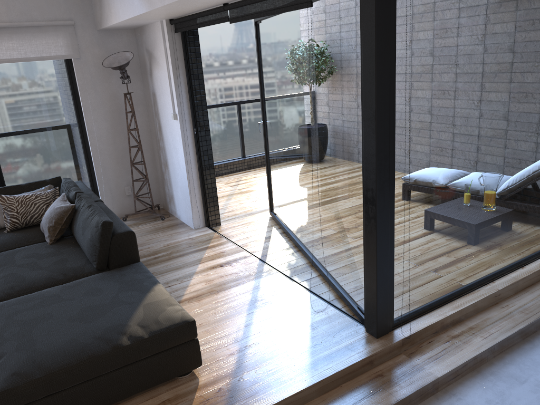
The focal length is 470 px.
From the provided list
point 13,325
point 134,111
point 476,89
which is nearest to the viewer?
point 13,325

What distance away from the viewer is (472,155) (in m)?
2.97

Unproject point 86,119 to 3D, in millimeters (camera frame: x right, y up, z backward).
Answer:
(-1976, 965, -5028)

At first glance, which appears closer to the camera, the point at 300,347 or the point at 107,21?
the point at 300,347

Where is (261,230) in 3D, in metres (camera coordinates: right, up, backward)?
(-0.08, -0.21, -4.83)

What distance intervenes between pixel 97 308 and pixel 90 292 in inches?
9.6

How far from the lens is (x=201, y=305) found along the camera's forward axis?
3391mm

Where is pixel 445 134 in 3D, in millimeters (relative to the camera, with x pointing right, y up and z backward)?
(1050, 451, -2791)

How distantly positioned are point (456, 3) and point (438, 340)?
199 centimetres

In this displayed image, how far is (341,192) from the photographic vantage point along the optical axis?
310 centimetres

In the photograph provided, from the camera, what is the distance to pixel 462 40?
268cm

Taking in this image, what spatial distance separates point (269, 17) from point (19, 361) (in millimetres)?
3267

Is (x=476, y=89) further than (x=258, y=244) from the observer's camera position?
No

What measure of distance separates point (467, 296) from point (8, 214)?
3791mm

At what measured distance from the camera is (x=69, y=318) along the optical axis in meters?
2.60

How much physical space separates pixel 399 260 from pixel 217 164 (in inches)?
184

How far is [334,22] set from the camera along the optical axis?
9.15 ft

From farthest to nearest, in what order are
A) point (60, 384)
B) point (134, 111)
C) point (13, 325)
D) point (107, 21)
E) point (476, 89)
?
point (134, 111), point (107, 21), point (476, 89), point (13, 325), point (60, 384)

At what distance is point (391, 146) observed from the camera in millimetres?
2529

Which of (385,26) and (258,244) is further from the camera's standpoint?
(258,244)

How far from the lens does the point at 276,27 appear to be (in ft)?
13.0

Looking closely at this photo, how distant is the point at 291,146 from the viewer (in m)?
4.06

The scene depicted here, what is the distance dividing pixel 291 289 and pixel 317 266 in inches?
15.4
